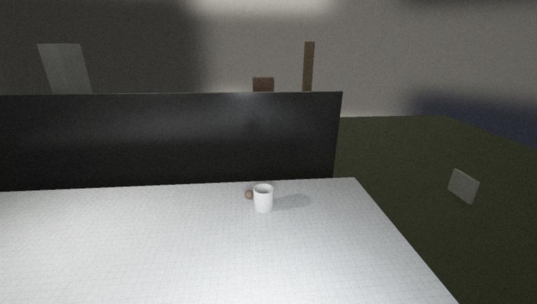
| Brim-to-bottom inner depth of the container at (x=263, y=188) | 84mm |
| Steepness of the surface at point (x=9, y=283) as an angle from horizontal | 0 deg |
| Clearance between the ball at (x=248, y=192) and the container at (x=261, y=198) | 26mm |
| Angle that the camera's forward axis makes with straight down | 67 deg |
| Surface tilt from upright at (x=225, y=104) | 0 deg |
